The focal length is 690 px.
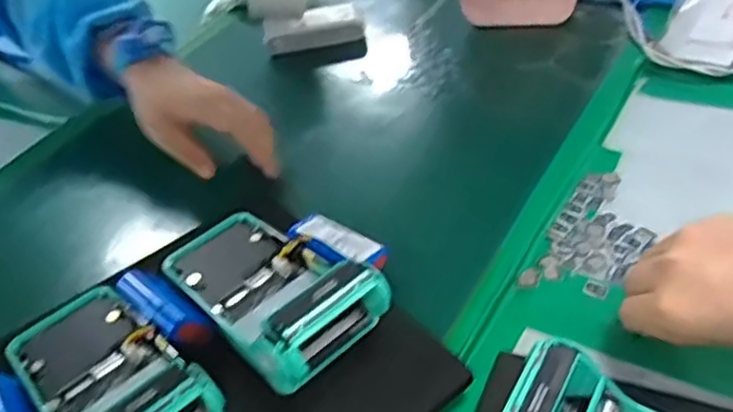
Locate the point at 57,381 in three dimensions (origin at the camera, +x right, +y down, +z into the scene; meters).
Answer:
(-0.190, 0.109, 0.431)

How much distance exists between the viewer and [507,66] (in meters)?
0.677

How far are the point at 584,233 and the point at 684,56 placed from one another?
0.261 metres

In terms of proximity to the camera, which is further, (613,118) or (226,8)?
(226,8)

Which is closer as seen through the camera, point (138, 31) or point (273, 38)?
point (138, 31)

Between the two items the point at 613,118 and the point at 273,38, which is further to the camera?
the point at 273,38

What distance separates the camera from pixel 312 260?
1.529 feet

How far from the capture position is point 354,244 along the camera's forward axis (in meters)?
0.479

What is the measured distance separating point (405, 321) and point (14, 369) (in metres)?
0.243

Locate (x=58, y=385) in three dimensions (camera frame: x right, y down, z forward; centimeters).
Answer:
(-18.9, 11.1, 42.9)

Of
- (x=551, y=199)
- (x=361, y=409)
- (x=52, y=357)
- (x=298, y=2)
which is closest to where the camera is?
(x=361, y=409)

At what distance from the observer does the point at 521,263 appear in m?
0.492

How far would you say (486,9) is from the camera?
0.733 m

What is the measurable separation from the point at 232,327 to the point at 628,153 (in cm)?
35.1

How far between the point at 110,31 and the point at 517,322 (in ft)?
1.370

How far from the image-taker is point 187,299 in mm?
455

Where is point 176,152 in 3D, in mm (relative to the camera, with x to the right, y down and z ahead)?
(-154, -43, 571)

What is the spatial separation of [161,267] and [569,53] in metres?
0.448

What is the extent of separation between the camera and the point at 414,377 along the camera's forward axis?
41.1 centimetres

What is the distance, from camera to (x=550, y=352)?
33.7 cm

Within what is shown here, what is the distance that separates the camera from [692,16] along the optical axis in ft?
2.198

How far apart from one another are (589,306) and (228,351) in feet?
0.780

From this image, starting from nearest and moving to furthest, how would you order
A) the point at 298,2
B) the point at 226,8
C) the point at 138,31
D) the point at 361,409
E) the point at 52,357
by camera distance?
the point at 361,409 → the point at 52,357 → the point at 138,31 → the point at 298,2 → the point at 226,8
